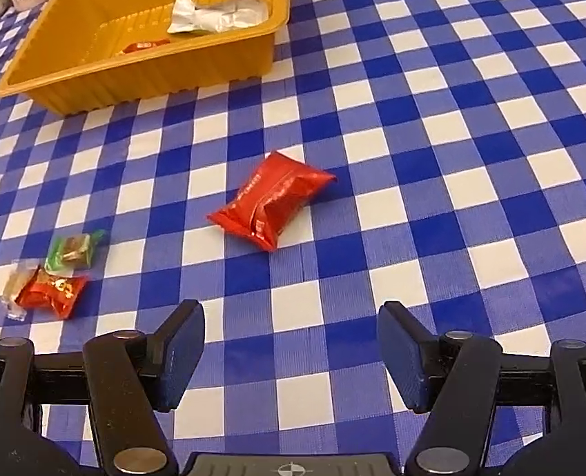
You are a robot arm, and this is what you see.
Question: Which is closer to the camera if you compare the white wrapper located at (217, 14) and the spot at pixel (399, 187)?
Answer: The spot at pixel (399, 187) sits closer.

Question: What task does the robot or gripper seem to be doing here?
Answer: It seems to be picking up small wrapped items from the table, perhaps to sort them into a container.

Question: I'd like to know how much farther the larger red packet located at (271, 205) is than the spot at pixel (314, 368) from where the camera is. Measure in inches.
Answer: Roughly 1.5 in.

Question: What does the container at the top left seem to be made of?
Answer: Plastic

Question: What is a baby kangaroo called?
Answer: A joey

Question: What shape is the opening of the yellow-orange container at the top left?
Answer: Roughly rectangular

